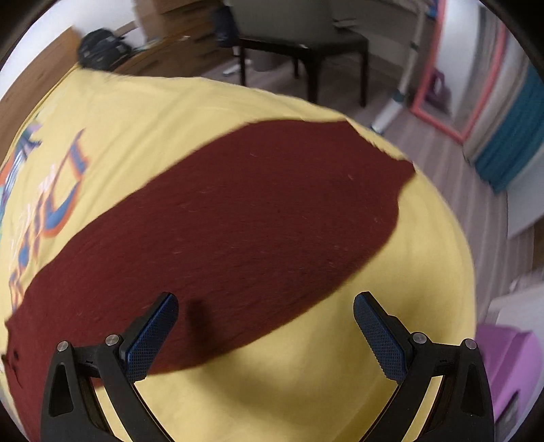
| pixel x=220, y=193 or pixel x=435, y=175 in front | pixel x=220, y=193 |
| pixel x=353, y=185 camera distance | 15.7 cm |
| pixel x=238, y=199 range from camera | 15.1 cm |
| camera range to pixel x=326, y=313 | 12.5 cm |
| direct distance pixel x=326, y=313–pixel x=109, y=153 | 30.9 cm |
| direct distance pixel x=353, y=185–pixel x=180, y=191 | 13.9 cm |
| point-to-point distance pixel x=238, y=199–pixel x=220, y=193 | 1.5 cm |
